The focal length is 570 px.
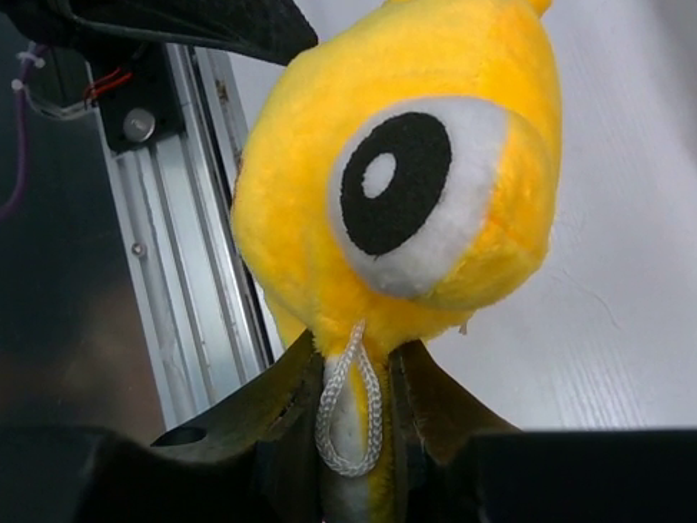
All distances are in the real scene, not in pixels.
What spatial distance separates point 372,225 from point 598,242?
0.344m

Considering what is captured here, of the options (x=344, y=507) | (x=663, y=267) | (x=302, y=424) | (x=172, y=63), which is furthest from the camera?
(x=172, y=63)

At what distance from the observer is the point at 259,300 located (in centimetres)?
45.1

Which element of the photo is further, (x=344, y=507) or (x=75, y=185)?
(x=75, y=185)

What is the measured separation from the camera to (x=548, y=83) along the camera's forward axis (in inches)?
4.74

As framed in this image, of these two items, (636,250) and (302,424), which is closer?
(302,424)

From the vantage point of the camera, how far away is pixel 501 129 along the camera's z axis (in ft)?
0.287

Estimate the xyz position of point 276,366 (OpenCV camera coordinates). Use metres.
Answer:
(-0.013, 0.019, 0.106)

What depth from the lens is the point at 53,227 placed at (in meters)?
0.504

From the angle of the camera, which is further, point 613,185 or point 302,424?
point 613,185

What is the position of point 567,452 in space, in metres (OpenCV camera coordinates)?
(0.013, 0.011, 0.032)

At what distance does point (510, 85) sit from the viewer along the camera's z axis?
0.110m

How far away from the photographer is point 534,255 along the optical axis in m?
0.092

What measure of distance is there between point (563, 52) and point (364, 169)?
376mm

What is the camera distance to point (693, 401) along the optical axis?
1.202 feet

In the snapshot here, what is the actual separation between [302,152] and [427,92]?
27mm

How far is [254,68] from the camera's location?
1.546ft

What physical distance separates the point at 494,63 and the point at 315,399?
73 millimetres

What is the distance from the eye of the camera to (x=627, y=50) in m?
0.399

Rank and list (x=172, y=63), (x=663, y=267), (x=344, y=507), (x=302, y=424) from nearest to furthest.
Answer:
(x=302, y=424) → (x=344, y=507) → (x=663, y=267) → (x=172, y=63)

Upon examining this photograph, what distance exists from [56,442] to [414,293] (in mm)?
65

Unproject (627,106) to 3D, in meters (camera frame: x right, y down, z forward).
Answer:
(0.202, -0.112, 0.395)
